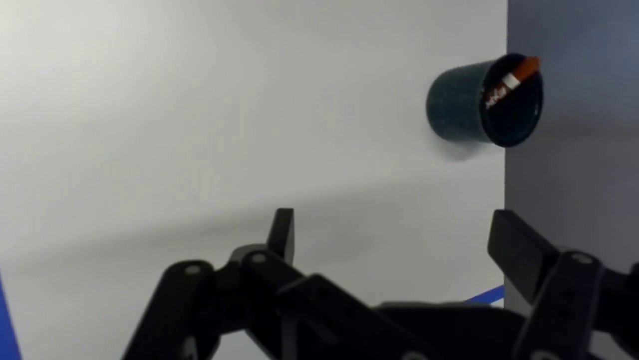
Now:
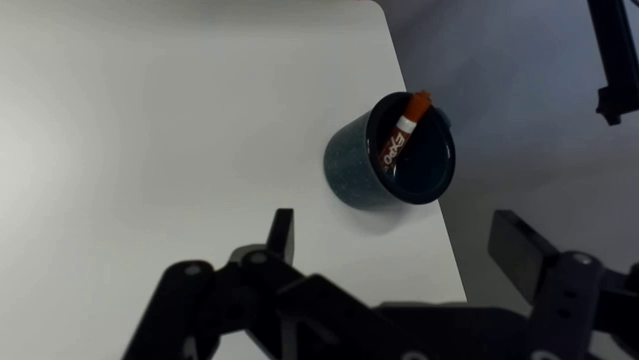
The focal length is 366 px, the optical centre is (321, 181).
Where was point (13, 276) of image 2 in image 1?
[216, 148]
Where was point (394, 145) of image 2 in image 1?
[495, 95]
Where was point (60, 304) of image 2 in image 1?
[241, 173]
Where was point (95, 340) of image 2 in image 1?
[260, 201]
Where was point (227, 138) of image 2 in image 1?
[361, 65]
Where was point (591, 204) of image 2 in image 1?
[623, 167]
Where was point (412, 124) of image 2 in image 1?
[517, 82]
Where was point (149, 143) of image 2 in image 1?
[307, 61]
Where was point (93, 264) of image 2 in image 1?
[262, 149]
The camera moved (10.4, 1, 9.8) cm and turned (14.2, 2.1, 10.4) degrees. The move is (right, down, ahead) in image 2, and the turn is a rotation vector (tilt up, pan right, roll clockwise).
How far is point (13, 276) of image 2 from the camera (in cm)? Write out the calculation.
Same point in image 1: (216, 148)
Lens distortion: small
Corrected for the turn = (216, 148) rotated by (-14.2, -2.1, -10.4) degrees = (204, 260)
Shift in x = 204 - 13 = 191 px
Pixels from centre = 204 - 321 = -117 px
Depth = (focal length * move right - pixels from centre * move ahead) / shift = (366 * 10.4 - (-117) * 9.8) / 191 = (3806.4 - (-1146.6)) / 191 = 4953 / 191 = 25.9 cm
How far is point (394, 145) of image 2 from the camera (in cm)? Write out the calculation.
Same point in image 1: (495, 95)
Lens distortion: small
Corrected for the turn = (495, 95) rotated by (-14.2, -2.1, -10.4) degrees = (464, 160)
Shift in x = 464 - 394 = 70 px
Pixels from centre = 464 - 321 = 143 px
Depth = (focal length * move right - pixels from centre * move ahead) / shift = (366 * 10.4 - 143 * 9.8) / 70 = (3806.4 - 1401.4) / 70 = 2405 / 70 = 34.4 cm
